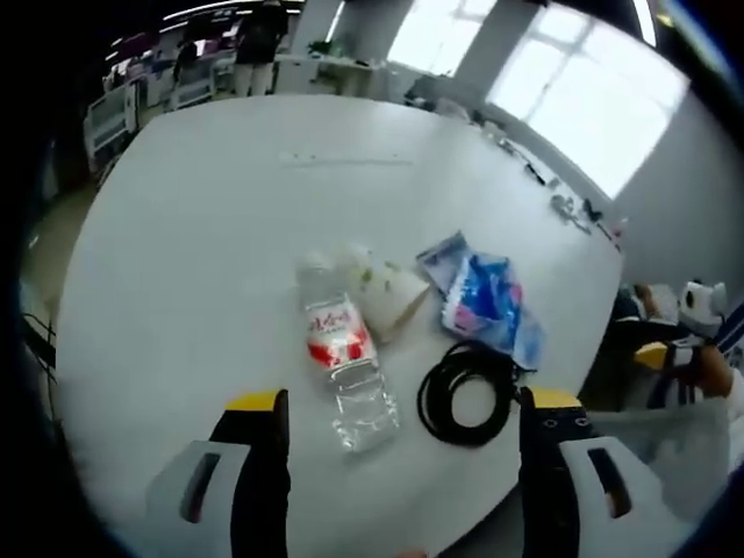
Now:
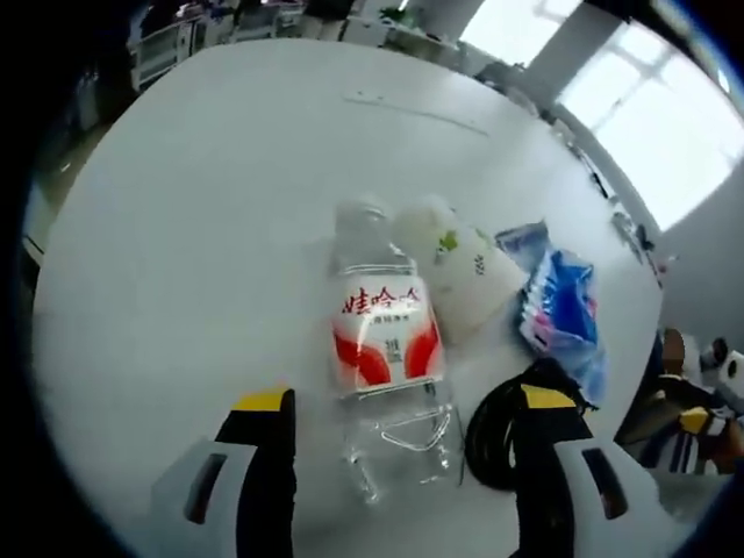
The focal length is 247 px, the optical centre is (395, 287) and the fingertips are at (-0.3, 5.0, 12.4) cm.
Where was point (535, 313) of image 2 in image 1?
[453, 308]
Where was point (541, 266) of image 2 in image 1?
[459, 271]
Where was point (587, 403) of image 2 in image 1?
[524, 369]
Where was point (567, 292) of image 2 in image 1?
[484, 285]
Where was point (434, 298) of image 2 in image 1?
[364, 314]
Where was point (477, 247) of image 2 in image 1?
[385, 275]
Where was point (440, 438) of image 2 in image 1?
[389, 406]
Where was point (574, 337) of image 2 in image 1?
[486, 320]
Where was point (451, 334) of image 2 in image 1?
[380, 335]
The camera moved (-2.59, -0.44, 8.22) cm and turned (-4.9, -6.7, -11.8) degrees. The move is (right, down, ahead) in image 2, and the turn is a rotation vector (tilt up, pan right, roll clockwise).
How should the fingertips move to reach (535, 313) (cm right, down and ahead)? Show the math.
In image 1: (453, 308)
Lens distortion: too large to triangulate
Depth ≈ 18.9 cm
Right of the camera ≈ 12.1 cm
Down from the camera ≈ 2.3 cm
From the fingertips = (right, down, depth) - fingertips = (12.1, 2.3, 18.9) - (-0.3, 5.0, 12.4) = (12.4, -2.7, 6.5) cm
Between the fingers? no
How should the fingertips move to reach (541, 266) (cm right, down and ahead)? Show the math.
In image 1: (459, 271)
Lens distortion: too large to triangulate
Depth ≈ 22.8 cm
Right of the camera ≈ 15.4 cm
Down from the camera ≈ -2.1 cm
From the fingertips = (right, down, depth) - fingertips = (15.4, -2.1, 22.8) - (-0.3, 5.0, 12.4) = (15.7, -7.1, 10.4) cm
Between the fingers? no
